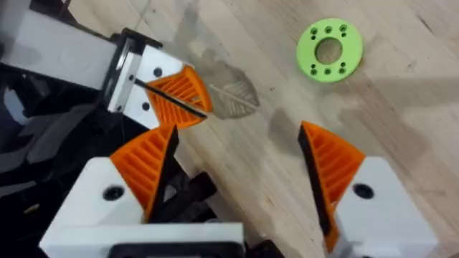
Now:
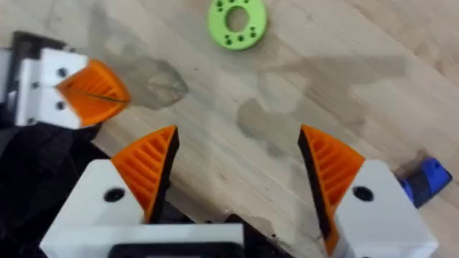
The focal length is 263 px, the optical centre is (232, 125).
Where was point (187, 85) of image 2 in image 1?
[259, 101]
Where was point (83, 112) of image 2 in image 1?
[166, 115]
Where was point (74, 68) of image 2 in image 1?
[169, 71]
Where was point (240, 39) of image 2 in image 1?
[327, 71]
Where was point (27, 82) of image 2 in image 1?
[125, 73]
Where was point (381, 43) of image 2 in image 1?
out of view
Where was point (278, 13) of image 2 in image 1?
[375, 54]
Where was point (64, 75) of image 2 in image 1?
[158, 75]
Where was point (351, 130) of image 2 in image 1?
[423, 196]
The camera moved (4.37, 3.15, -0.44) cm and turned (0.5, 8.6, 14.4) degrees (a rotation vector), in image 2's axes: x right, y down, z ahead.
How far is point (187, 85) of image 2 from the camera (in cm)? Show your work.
In image 1: (259, 101)
Lens distortion: small
Corrected for the turn = (259, 101) rotated by (-0.5, -8.6, -14.4) degrees = (213, 102)
Shift in x = 213 − 187 = 26 px
Pixels from centre = 213 − 232 = -19 px
Depth = (focal length × move right − pixels from centre × move ahead) ÷ shift = (263 × 4.37 − (-19) × (-0.44)) ÷ 26 = (1149.31 − 8.36) ÷ 26 = 1140.95 ÷ 26 = 43.9 cm
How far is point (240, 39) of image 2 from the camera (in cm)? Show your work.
In image 1: (327, 71)
Lens distortion: small
Corrected for the turn = (327, 71) rotated by (-0.5, -8.6, -14.4) degrees = (269, 59)
Shift in x = 269 − 240 = 29 px
Pixels from centre = 269 − 232 = 37 px
Depth = (focal length × move right − pixels from centre × move ahead) ÷ shift = (263 × 4.37 − 37 × (-0.44)) ÷ 29 = (1149.31 − (-16.28)) ÷ 29 = 1165.59 ÷ 29 = 40.2 cm
